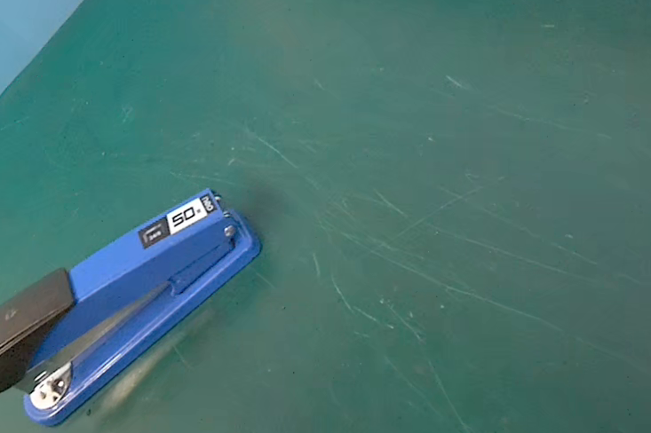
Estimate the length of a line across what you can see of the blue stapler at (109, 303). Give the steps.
Real size ~ 5.4 cm
Edges: (77, 265), (147, 348)
Size in the image = sqrt((147 - 77)**2 + (348 - 265)**2) = 109 px
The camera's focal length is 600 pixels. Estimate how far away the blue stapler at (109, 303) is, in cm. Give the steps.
Depth = focal length * real size / size in the image = 600 * 5.4 / 109 = 29.7 cm
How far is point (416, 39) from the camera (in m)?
0.335
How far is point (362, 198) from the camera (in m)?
0.300
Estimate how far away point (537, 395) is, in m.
0.220
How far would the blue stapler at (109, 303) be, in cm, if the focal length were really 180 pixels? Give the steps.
Depth = focal length * real size / size in the image = 180 * 5.4 / 109 = 8.9 cm
